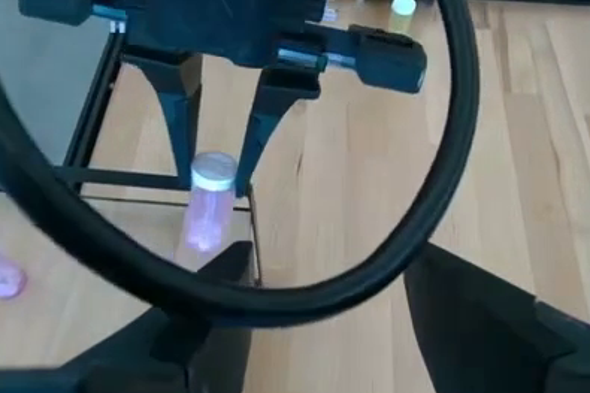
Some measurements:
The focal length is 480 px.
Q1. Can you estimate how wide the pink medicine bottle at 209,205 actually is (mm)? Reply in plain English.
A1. A grasp on the pink medicine bottle at 209,205 requires a jaw opening of about 24 mm.

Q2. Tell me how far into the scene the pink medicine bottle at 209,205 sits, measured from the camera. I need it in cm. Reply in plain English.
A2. Relative to the camera, the pink medicine bottle at 209,205 sits at a depth of 27 cm.

